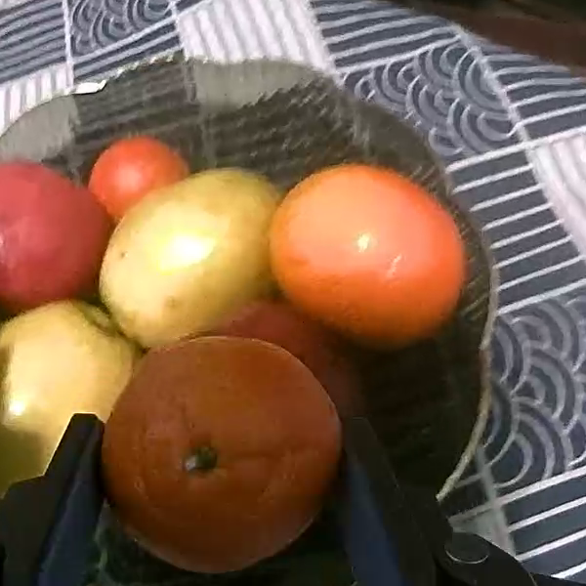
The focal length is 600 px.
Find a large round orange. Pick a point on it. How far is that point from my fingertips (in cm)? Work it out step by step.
Where the fingertips would meet: pixel (221, 448), depth ≈ 12.9 cm
Large round orange: pixel (364, 247), depth ≈ 17.6 cm
Ahead = object depth - fingertip depth = 17.6 - 12.9 = 4.7 cm
Right of the fingertips ≈ 4.3 cm
Down from the fingertips ≈ -4.7 cm
Straight-line distance = sqrt(ahead^2 + right^2 + down^2) = sqrt(4.7^2 + 4.3^2 + (-4.7)^2) = 7.9 cm
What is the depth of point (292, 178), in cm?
27.5
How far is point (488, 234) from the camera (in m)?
0.23
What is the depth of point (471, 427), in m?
0.16
